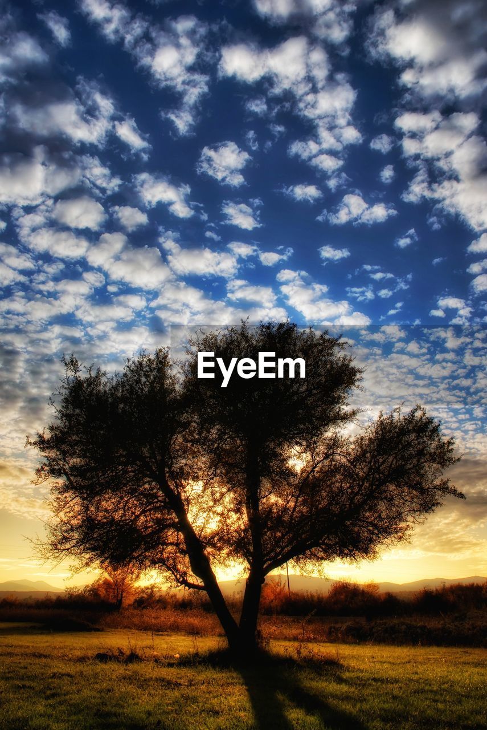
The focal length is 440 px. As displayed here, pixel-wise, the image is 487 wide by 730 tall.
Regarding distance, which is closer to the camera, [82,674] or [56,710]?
[56,710]

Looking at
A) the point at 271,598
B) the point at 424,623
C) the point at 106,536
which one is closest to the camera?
the point at 106,536

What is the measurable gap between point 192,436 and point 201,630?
67.8ft

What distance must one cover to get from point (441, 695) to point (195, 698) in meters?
6.32

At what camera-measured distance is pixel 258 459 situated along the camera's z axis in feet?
58.1

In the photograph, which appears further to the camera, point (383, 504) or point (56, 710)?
point (383, 504)

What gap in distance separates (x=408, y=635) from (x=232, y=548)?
1864 cm

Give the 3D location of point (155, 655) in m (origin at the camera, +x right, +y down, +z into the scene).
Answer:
(-3.54, 11.70, 17.62)

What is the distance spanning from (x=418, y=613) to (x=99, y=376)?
136ft

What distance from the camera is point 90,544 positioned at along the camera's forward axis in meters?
16.5

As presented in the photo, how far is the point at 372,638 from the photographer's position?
92.1 feet

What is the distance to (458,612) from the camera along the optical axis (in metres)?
39.1

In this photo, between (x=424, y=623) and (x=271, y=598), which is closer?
(x=424, y=623)

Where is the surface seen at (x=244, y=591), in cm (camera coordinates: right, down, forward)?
(3, 1062, 2052)

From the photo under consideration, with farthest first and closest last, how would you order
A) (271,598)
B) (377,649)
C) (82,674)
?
(271,598), (377,649), (82,674)

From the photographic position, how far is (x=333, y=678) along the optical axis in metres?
13.1

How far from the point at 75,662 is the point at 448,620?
28041 millimetres

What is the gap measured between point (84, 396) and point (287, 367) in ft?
27.4

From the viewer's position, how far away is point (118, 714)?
9297 millimetres

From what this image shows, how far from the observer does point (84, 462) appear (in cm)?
1691

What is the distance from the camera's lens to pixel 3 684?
12133 mm

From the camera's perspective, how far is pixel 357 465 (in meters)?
17.5

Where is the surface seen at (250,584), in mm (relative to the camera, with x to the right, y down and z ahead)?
(305, 9036, 17953)
